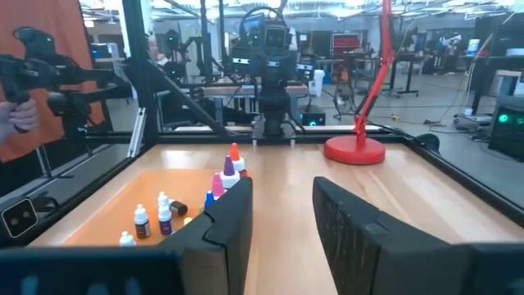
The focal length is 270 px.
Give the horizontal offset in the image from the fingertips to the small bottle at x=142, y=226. 0.181 meters left.
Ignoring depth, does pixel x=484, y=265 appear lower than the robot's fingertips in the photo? Yes.
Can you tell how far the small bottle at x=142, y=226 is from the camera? 0.376 meters.
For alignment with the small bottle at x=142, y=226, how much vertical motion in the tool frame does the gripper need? 0.182 meters down.
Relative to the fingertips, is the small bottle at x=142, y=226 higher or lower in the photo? Lower.
